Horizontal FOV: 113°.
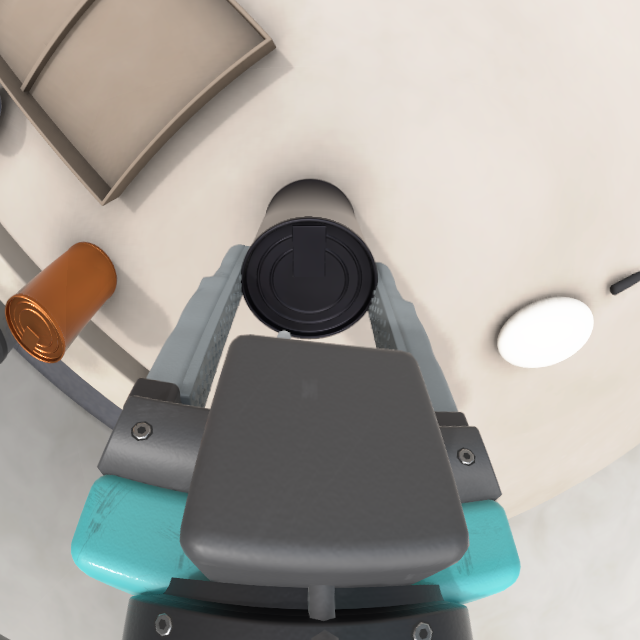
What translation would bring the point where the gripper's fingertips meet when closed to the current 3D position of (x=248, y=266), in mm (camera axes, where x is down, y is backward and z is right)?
(4, 26, -26)

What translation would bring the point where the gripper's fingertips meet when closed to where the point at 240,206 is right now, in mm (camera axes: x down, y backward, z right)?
(-54, -53, -51)

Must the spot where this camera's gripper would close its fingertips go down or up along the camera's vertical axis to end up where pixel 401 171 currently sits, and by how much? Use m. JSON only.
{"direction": "up", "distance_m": 0.077}

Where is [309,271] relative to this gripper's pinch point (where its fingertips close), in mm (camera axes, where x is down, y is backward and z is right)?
(6, 26, 1)

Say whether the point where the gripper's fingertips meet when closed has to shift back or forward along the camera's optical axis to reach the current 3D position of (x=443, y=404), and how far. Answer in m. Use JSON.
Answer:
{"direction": "back", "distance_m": 0.080}

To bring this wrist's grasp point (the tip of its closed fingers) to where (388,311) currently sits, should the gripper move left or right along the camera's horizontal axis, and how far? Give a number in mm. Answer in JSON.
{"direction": "right", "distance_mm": 33}

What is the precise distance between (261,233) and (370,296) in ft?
0.186

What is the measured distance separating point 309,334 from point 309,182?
0.097 meters

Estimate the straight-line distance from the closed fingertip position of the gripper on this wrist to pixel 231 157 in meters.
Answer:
0.105

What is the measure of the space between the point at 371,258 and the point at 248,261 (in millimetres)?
53

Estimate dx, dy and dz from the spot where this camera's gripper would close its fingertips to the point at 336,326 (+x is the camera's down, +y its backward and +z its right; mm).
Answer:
(31, 6, 14)

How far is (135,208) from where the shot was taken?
0.213m

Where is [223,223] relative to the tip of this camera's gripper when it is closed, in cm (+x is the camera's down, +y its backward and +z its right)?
(-4.4, -6.0, -6.6)

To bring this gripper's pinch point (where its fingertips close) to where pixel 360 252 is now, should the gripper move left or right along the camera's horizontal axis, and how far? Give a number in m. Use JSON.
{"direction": "right", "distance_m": 0.023}

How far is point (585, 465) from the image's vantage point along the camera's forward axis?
55.3 cm

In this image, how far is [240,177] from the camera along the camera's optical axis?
0.206 meters

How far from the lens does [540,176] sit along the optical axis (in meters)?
0.201

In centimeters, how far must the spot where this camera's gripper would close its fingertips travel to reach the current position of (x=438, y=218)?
12.3

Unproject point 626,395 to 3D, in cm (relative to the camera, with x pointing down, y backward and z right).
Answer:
(13.8, -39.2, 56.1)

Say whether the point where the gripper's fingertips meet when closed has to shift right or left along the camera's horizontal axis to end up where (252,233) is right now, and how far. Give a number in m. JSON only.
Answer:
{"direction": "left", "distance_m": 0.044}
